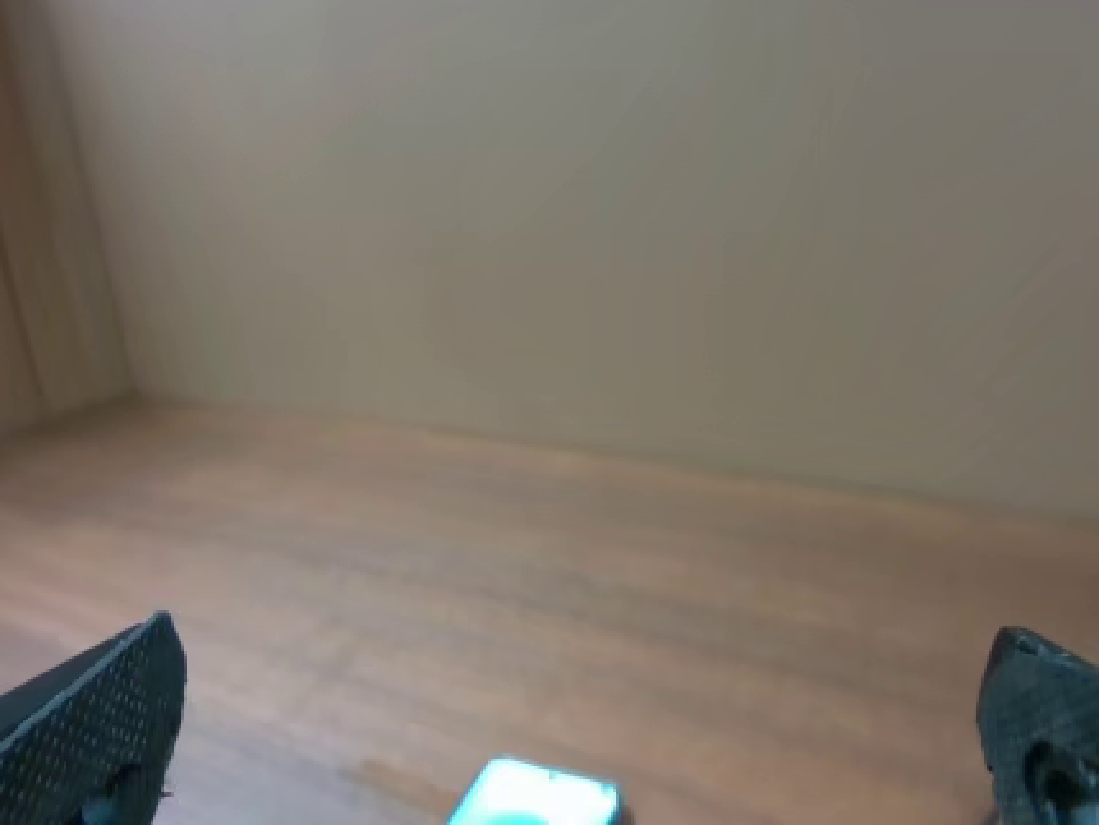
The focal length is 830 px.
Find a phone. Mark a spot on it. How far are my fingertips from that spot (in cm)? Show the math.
Where the fingertips would meet: at (580, 667), depth ≈ 9.5 cm
Phone: at (548, 787), depth ≈ 37.2 cm
Forward = object depth − fingertip depth = 37.2 − 9.5 = 27.7 cm
Right of the fingertips ≈ -1.5 cm
Down from the fingertips ≈ 15.7 cm
Distance = √(forward² + right² + down²) = √(27.7² + (-1.5)² + 15.7²) = 31.9 cm
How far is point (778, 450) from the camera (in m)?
0.66
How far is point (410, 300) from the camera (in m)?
0.79
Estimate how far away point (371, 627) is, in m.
0.51
